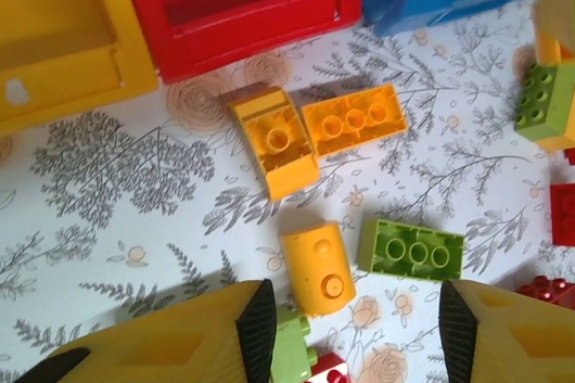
[request] How far should the jaws open to grab the flat lime green plastic brick near [411, 247]? Round it.
[reply] 3 cm
[request] Tell me the distance between the camera and the flat lime green plastic brick near [411, 247]. Round it.
[reply] 26 cm
[request] What's your best estimate of how long the flat lime green plastic brick near [411, 247] is? Round it.
[reply] 7 cm
[request] Give the depth of the small rounded orange-yellow plastic brick near [316, 267] relative to the camera. Round it.
[reply] 23 cm
